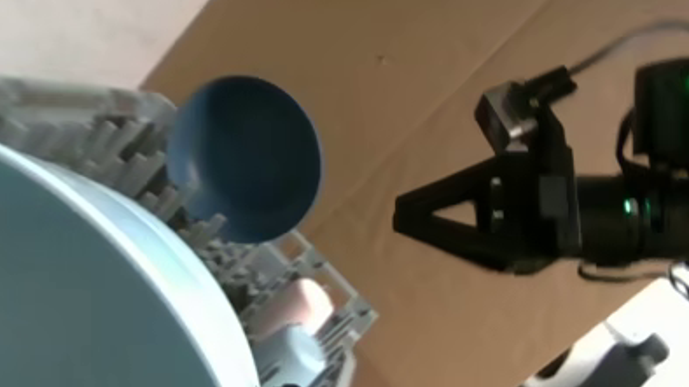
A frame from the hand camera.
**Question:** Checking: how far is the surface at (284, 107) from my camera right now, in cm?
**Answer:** 66.8 cm

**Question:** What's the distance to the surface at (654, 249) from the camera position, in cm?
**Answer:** 37.6 cm

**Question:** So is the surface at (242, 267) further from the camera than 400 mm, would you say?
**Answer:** yes

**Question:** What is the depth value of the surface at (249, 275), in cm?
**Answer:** 78.0 cm

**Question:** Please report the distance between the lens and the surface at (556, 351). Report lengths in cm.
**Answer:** 95.0 cm

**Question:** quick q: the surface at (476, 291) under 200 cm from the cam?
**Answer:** yes

